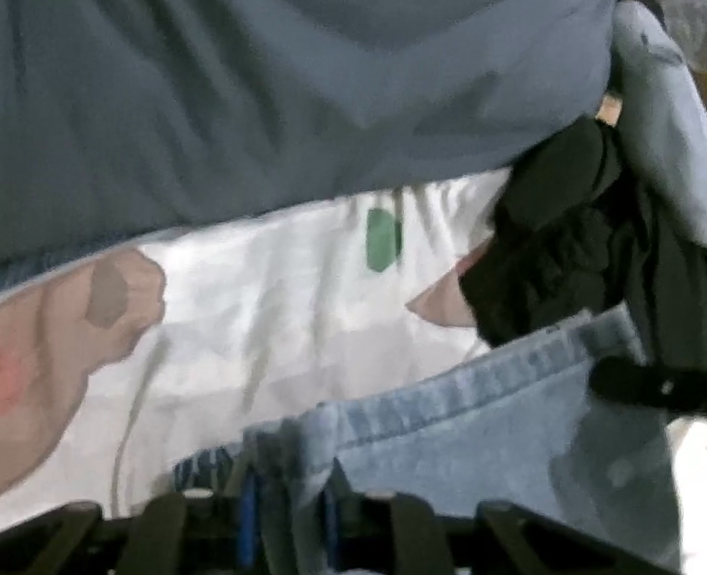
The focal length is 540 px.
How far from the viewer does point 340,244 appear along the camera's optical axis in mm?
328

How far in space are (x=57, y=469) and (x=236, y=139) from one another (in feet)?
0.567

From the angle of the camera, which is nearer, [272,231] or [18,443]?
[18,443]

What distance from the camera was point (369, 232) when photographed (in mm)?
346

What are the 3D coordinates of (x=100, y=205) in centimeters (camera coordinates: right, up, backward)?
(-11.7, 4.0, -23.1)

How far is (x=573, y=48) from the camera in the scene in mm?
337

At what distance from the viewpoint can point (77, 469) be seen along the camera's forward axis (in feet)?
0.621

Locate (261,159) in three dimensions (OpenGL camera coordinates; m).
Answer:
(-0.047, 0.067, -0.274)

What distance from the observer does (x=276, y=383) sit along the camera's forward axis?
254mm

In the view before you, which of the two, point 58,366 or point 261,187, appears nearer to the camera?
point 58,366

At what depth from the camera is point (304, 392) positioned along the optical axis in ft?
0.848

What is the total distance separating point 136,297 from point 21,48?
13.3 centimetres

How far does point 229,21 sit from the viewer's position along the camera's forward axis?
0.205 m

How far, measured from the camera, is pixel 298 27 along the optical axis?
229mm

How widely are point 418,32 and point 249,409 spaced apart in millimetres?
214

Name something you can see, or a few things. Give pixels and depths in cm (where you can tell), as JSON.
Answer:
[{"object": "blue denim jeans", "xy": [478, 433]}, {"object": "big grey duvet", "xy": [145, 21], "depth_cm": 18.7}, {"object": "white printed bedsheet", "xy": [261, 296], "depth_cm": 28.2}]

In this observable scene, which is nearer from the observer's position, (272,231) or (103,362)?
(103,362)

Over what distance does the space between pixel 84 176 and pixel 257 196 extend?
0.104m
